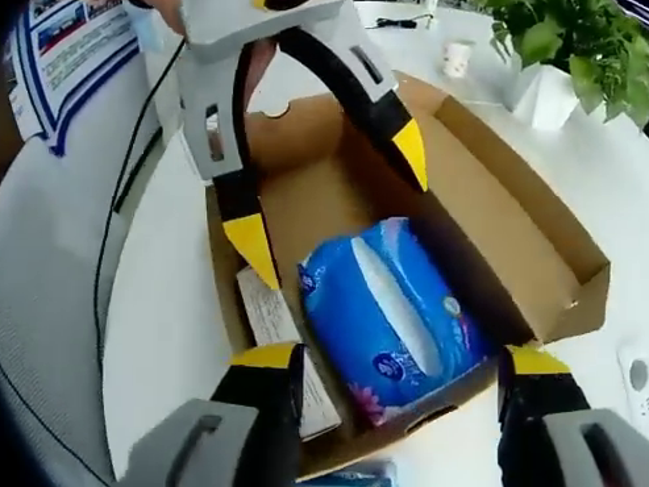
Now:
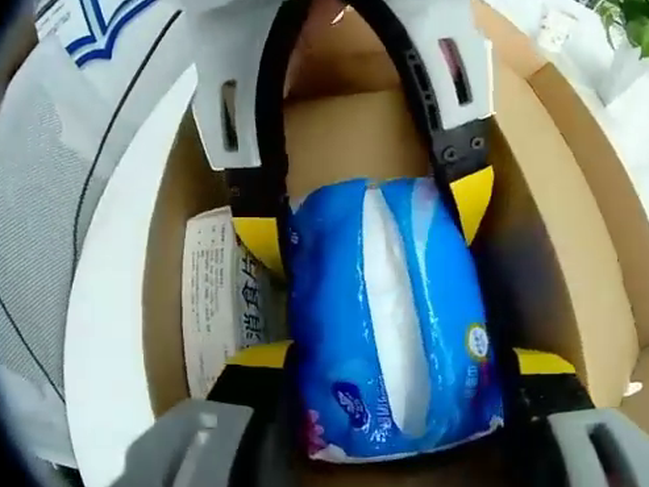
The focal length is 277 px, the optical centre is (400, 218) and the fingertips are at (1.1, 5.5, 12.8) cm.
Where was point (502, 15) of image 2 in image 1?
[404, 73]
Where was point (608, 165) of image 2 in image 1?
[509, 162]
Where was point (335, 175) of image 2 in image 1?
[323, 234]
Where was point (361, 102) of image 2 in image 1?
[320, 170]
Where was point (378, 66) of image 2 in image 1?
[324, 138]
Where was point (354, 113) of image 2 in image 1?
[318, 181]
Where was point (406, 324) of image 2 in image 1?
[405, 309]
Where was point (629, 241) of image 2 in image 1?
[542, 209]
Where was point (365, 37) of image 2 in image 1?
[310, 119]
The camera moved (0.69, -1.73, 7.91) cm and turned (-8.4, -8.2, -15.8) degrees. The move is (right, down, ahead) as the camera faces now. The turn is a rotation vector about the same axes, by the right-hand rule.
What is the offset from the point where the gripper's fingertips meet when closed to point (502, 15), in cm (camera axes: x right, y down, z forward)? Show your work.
In image 1: (404, 73)
Lens distortion: too large to triangulate
Depth by eye: about 18.7 cm
Right of the camera: about 9.1 cm
Down from the camera: about -18.3 cm
From the fingertips = (right, down, depth) - fingertips = (9.1, -18.3, 18.7) - (1.1, 5.5, 12.8) = (8.0, -23.8, 5.9) cm
If I closed now, would that point be between the fingertips? no
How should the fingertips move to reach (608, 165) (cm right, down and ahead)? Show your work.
In image 1: (509, 162)
Lens distortion: too large to triangulate
Depth by eye: about 18.5 cm
Right of the camera: about 17.8 cm
Down from the camera: about -4.6 cm
From the fingertips = (right, down, depth) - fingertips = (17.8, -4.6, 18.5) - (1.1, 5.5, 12.8) = (16.7, -10.1, 5.7) cm
If I closed now, would that point be between the fingertips? no
